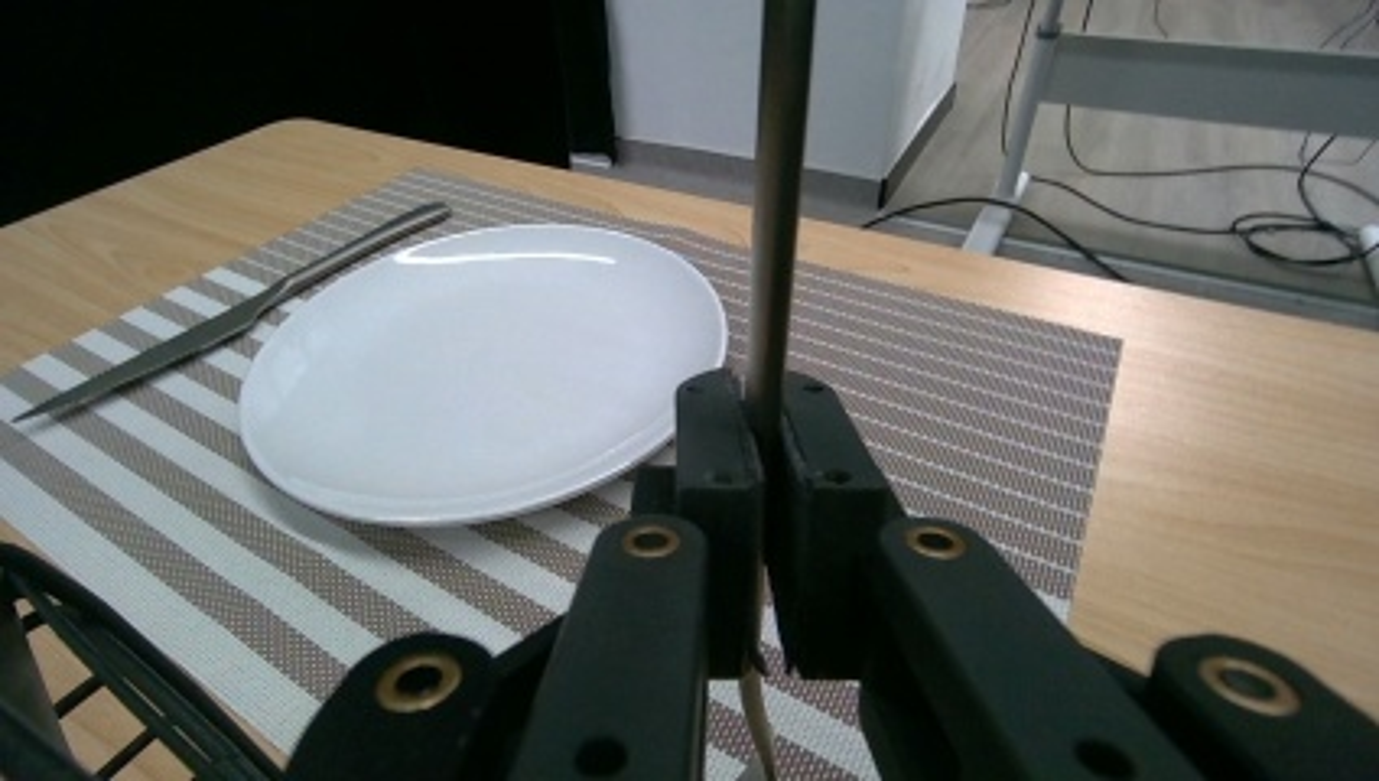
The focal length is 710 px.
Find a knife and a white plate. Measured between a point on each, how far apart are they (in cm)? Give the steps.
Knife: pixel (242, 317), depth ≈ 35.2 cm
White plate: pixel (456, 395), depth ≈ 29.8 cm
Difference in the image plane ≈ 13.2 cm
Depth difference = 35.2 − 29.8 = 5.4 cm
Total distance = √(difference in the image plane² + depth difference²) = √(13.2² + 5.4²) = 14.3 cm
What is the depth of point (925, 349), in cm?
31.4
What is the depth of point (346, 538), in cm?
24.6
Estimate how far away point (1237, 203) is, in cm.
164.2
